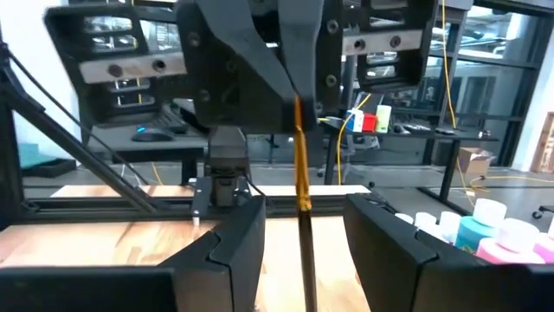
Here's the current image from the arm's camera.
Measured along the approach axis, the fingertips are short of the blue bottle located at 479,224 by 0.164 meters.
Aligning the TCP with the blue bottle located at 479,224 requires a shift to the right.
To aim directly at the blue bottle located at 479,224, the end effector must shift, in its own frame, down.
